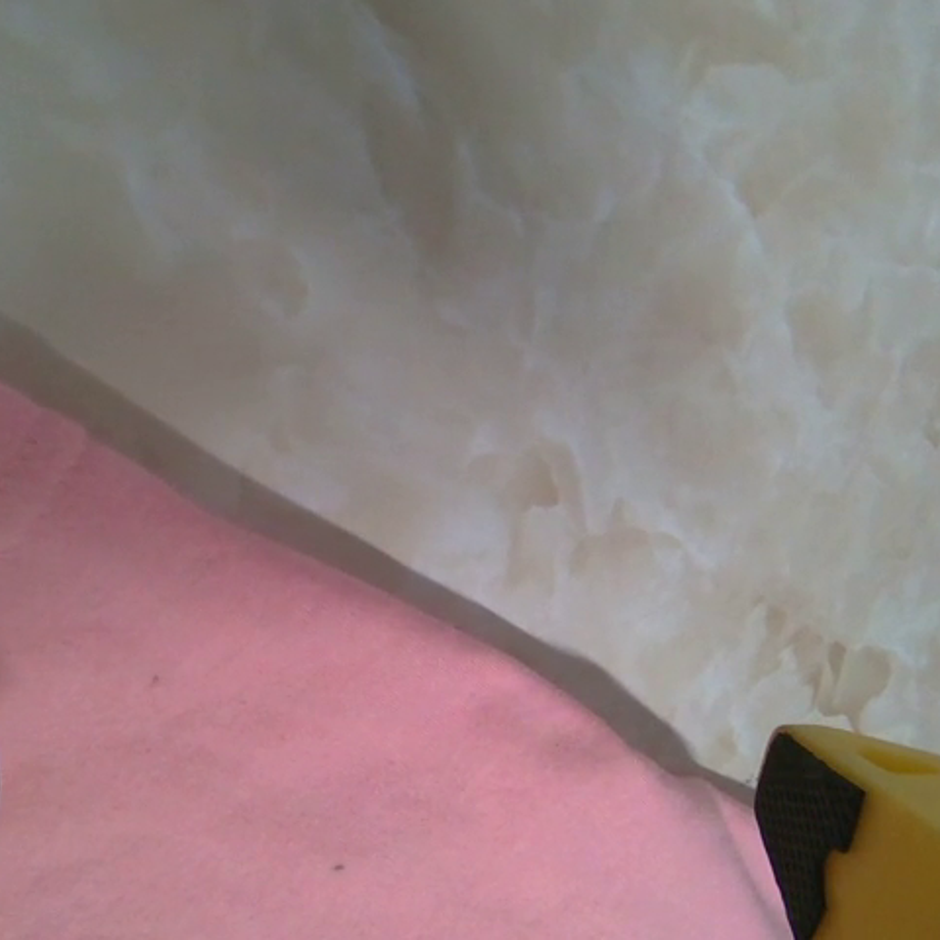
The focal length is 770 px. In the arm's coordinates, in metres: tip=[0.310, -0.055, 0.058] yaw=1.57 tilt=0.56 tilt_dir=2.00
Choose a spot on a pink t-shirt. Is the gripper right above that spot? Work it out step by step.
Pink t-shirt: at (345, 745)
Where the gripper would land: (243, 622)
Gap right in the picture ≈ 0.020 m
Gap up in the picture ≈ -0.029 m
Picture right, in the arm's axes = (cos(yaw), sin(yaw)) = (cos(1.57), sin(1.57)) = (0.001, 1.000)
Picture up, in the arm's axes = (-sin(yaw), cos(yaw)) = (-1.000, 0.001)
Move = gap right · picture right + gap up · picture up = 0.020 · (0.001, 1.000) + (-0.029) · (-1.000, 0.001) = (0.029, 0.020) m
Goal = tip + move = (0.310, -0.055) + (0.029, 0.020) = (0.339, -0.035) m
Length of the move = √(0.029² + 0.020²) = 0.035 m
Lined up (within 0.02 m)? 0.035 ≥ 0.02, so no
